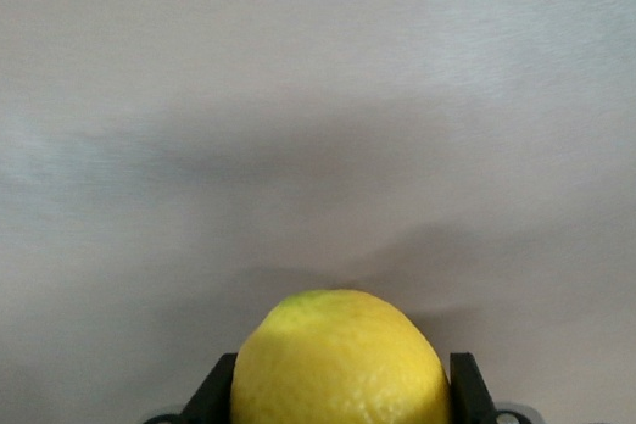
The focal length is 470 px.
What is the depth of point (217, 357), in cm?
19.1
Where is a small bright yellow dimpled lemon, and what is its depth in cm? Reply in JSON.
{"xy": [340, 396], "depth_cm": 11.8}
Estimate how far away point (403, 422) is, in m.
0.120
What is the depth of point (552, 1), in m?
0.162
